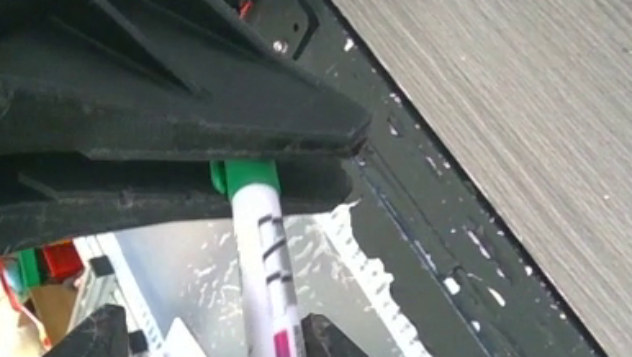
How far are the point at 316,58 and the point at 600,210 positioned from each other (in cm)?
23.2

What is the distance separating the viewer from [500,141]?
42.9 centimetres

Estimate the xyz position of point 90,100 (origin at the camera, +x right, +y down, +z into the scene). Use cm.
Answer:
(-4.3, -1.5, 13.3)

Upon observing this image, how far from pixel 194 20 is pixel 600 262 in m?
0.30

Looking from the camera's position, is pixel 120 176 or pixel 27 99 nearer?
pixel 27 99

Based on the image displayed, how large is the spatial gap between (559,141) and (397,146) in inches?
4.63

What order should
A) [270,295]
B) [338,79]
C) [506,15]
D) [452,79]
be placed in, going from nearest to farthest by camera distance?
1. [270,295]
2. [506,15]
3. [452,79]
4. [338,79]

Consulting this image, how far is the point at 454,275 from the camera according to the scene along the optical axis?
18.41 inches

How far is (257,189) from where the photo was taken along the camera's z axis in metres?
0.14

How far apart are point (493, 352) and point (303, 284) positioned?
0.602 feet

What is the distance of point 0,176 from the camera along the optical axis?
14.5 centimetres

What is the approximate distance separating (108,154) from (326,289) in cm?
43.7

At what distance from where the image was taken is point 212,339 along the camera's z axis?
724 millimetres

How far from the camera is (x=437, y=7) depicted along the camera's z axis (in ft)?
1.47

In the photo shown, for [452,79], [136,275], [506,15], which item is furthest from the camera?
[136,275]

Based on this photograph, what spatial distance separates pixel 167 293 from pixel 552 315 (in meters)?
0.48

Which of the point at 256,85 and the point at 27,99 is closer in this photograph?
the point at 27,99

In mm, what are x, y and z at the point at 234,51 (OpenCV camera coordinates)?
(-19, -29, 164)

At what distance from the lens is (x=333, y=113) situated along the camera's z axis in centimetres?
15.6

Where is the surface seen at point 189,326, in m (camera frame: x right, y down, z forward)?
(-0.140, 0.163, 0.760)

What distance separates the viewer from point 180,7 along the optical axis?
16.6 centimetres

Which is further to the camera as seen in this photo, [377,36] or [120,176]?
[377,36]

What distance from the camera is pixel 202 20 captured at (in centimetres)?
16.6
